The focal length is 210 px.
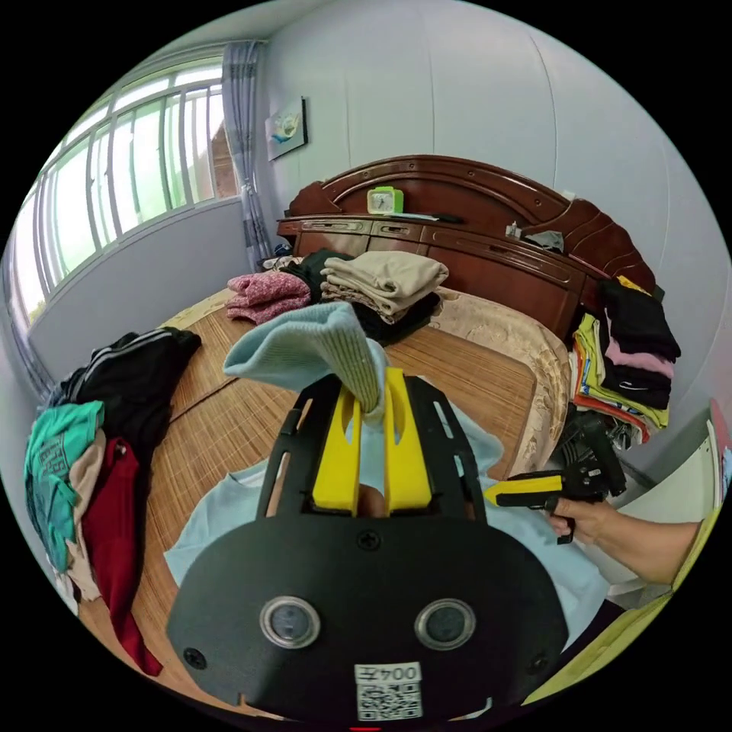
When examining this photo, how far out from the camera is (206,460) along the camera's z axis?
1.557 ft

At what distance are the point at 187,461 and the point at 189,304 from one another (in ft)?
6.948

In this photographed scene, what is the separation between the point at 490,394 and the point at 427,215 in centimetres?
104.7

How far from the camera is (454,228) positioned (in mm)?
861

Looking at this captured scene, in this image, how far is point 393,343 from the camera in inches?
32.90

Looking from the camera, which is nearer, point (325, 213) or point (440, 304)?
point (440, 304)

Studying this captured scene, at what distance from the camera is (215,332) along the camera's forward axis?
0.953 meters

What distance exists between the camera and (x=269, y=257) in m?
2.127

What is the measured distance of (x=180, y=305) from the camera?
66.09 inches

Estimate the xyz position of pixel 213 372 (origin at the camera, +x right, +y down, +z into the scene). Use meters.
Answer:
(-0.610, -0.001, 0.726)

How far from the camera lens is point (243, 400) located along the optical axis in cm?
63.0

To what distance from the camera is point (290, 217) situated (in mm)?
1605

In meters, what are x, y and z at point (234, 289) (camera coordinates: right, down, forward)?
(-0.664, -0.414, 0.906)

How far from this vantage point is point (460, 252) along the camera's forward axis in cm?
88.5

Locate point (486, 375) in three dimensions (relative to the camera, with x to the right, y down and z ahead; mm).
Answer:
(404, 9, 673)

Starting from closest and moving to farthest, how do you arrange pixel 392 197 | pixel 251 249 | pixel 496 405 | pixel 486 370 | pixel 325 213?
1. pixel 496 405
2. pixel 486 370
3. pixel 392 197
4. pixel 325 213
5. pixel 251 249

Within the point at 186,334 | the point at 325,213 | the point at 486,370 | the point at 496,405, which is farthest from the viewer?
the point at 325,213

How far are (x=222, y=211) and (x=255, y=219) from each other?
1.302 feet

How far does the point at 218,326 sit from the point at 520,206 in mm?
1679

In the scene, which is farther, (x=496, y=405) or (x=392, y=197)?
(x=392, y=197)

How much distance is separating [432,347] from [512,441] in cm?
44.7

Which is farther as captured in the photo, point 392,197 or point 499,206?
point 392,197

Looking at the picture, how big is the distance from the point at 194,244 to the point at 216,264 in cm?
35.9
